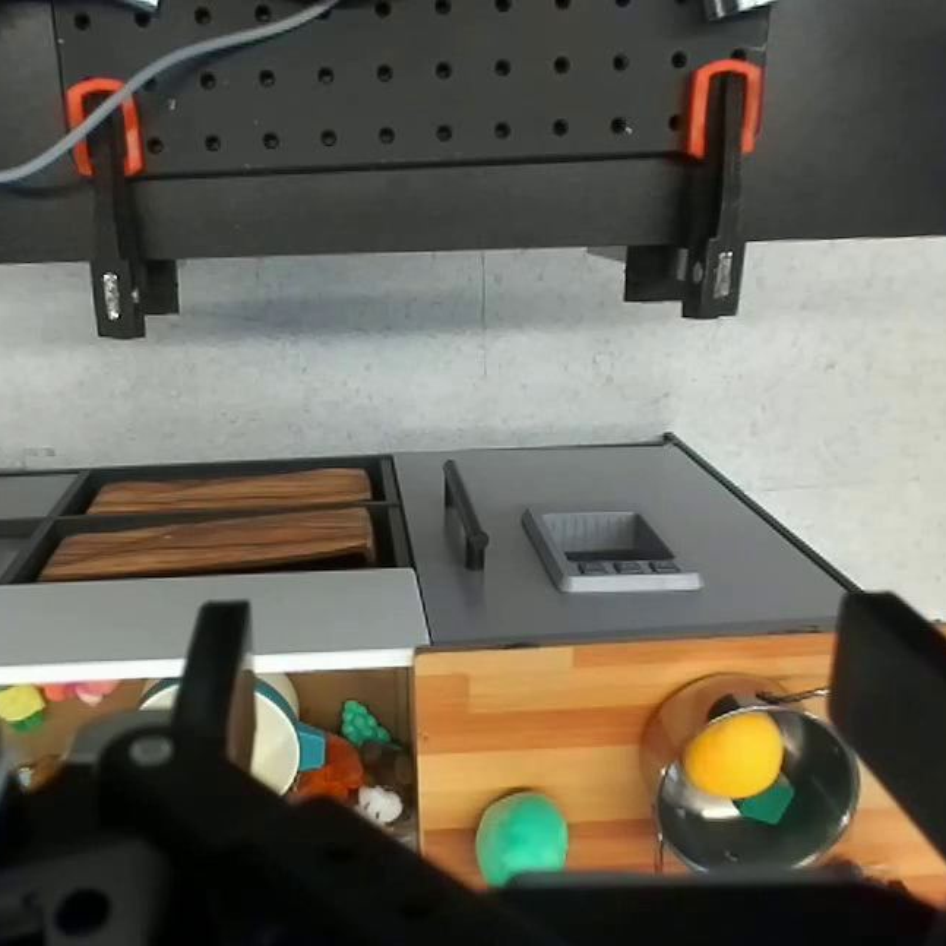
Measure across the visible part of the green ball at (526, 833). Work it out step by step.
True size ≈ 6.4 cm
Edge pixels: (475, 847), (566, 823)
Apparent size = √((566 - 475)² + (847 - 823)²) = 94 px
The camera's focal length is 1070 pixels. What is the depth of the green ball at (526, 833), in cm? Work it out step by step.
Distance = focal length · true size / apparent size = 1070 · 6.4 / 94 = 72.9 cm
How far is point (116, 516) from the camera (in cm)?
107.6
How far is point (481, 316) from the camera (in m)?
1.229
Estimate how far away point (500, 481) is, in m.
1.145
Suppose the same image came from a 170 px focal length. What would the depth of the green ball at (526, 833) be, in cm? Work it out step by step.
Distance = focal length · true size / apparent size = 170 · 6.4 / 94 = 11.6 cm
